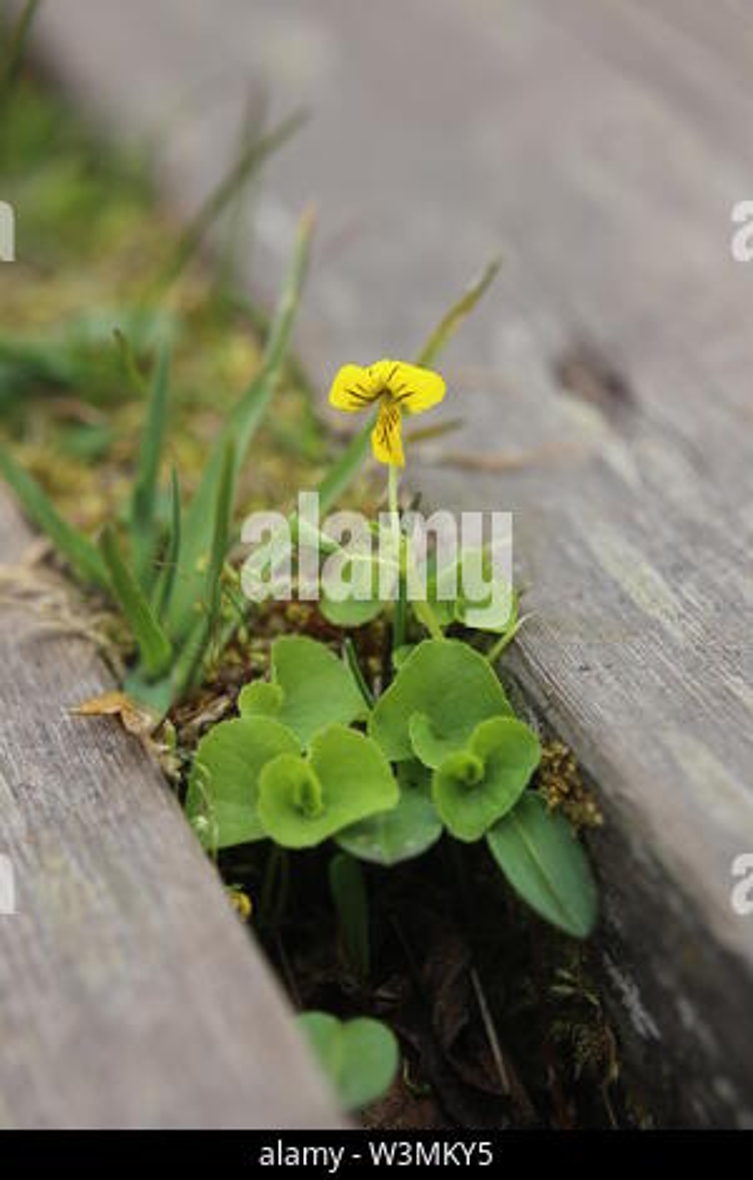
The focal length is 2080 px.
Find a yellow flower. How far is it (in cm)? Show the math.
Pixel: (390, 400)
Endpoints: (332, 385), (435, 405)
Span in the image = √((435 - 332)² + (405 - 385)²) = 105 px
Real span ≈ 1.6 cm
Distance from the camera = focal length · real span / span in the image = 2080 · 1.6 / 105 = 31.7 cm
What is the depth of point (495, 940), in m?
0.328
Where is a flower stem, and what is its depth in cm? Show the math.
Pixel: (397, 556)
Endpoints: (392, 465), (400, 646)
Span in the image = √((400 - 392)² + (646 - 465)²) = 181 px
Real span ≈ 2.8 cm
Distance from the camera = focal length · real span / span in the image = 2080 · 2.8 / 181 = 32.2 cm
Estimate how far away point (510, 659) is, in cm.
32.3
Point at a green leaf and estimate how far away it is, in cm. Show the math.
Pixel: (239, 443)
Endpoints: (169, 628), (309, 217)
Span in the image = √((309 - 169)² + (628 - 217)²) = 434 px
Real span ≈ 7.7 cm
Distance from the camera = focal length · real span / span in the image = 2080 · 7.7 / 434 = 36.9 cm
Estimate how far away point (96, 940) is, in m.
0.282
